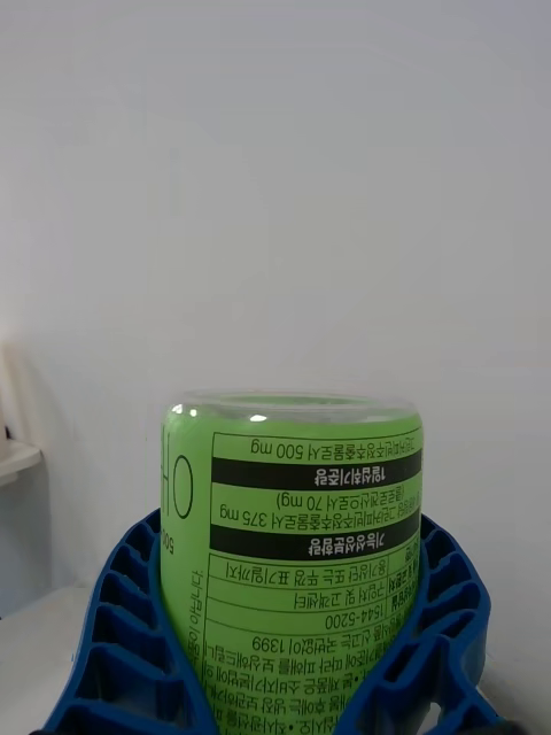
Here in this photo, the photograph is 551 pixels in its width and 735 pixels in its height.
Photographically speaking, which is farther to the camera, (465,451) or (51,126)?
(51,126)

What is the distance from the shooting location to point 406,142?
1.001 feet

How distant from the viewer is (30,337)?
75.8 centimetres

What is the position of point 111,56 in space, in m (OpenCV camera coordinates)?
(-0.179, -0.344, 0.491)

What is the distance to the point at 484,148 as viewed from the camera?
10.82 inches

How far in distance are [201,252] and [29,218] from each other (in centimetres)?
39.3

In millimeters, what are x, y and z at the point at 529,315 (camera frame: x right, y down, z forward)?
(157, -33, 273)

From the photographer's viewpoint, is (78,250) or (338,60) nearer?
(338,60)

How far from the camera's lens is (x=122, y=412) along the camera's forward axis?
0.61 m

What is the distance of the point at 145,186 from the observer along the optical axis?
0.49 m

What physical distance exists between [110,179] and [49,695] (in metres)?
0.69

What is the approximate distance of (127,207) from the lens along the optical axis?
0.52m

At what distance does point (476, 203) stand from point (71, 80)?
52.1cm

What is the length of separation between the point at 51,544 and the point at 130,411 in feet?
1.60

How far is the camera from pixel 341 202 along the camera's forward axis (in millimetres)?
344

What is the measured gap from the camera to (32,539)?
0.95 metres

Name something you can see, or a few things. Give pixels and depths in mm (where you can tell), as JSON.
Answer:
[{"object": "pale wall", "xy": [277, 172], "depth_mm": 378}, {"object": "bottle", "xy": [304, 550]}]

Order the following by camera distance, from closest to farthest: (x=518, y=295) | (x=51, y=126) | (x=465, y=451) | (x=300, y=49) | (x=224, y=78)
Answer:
(x=518, y=295) → (x=465, y=451) → (x=300, y=49) → (x=224, y=78) → (x=51, y=126)
